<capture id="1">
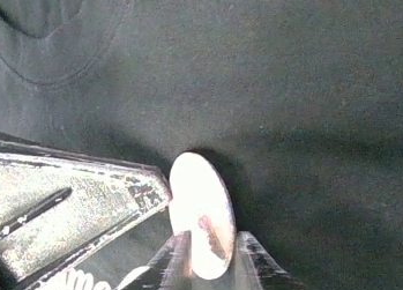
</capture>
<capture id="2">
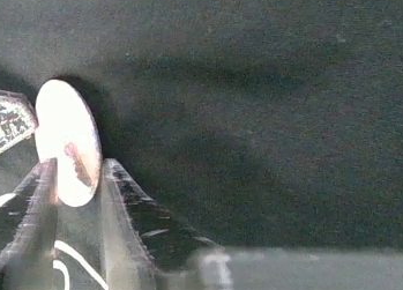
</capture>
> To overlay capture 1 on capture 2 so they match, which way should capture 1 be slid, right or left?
left
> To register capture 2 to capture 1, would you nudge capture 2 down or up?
down
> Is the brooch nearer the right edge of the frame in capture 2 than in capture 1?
no
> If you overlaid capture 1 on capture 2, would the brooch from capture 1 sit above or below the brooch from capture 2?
below
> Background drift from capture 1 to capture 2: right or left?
left
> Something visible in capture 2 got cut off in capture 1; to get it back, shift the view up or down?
down
